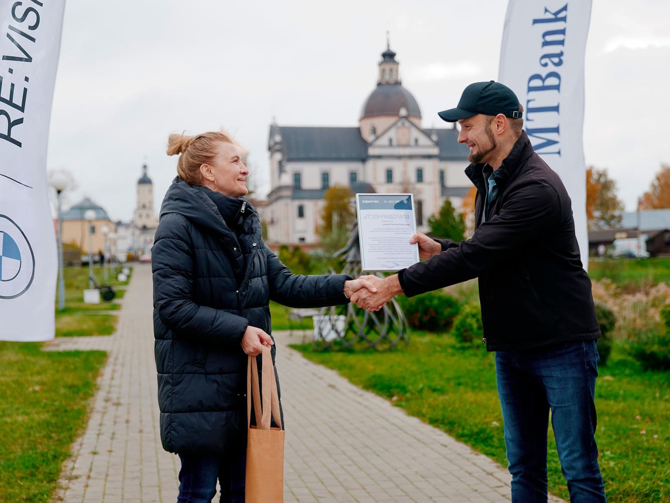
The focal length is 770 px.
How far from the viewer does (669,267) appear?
4225 centimetres

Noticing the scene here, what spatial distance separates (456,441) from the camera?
6.72m

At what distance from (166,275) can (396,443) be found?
13.1 ft

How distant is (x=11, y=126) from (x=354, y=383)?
6490mm

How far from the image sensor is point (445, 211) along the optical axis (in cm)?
4449

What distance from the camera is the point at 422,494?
5261 mm

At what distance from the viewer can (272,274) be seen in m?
3.90

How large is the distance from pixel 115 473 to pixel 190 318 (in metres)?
3.17

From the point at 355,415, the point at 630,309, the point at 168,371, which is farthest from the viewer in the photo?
the point at 630,309

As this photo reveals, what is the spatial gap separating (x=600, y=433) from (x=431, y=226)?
35.5 m

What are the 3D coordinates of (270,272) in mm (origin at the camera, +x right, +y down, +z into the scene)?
(-329, 107, 3911)

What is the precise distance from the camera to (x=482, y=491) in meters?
5.26

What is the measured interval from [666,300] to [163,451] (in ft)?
25.2

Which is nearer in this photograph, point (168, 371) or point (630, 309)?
point (168, 371)

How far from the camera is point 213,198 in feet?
11.4

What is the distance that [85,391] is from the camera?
9489 millimetres

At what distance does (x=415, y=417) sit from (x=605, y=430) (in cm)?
195

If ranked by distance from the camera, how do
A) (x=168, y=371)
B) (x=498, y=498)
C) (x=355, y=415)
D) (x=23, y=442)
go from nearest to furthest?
1. (x=168, y=371)
2. (x=498, y=498)
3. (x=23, y=442)
4. (x=355, y=415)

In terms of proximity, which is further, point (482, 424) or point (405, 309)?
point (405, 309)

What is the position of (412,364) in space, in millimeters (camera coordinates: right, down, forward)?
(1122, 1644, 11108)

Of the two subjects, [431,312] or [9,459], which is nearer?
[9,459]

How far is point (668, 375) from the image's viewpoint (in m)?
9.54

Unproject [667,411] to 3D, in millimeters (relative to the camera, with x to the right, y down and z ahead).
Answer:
(3175, 1527, 7303)
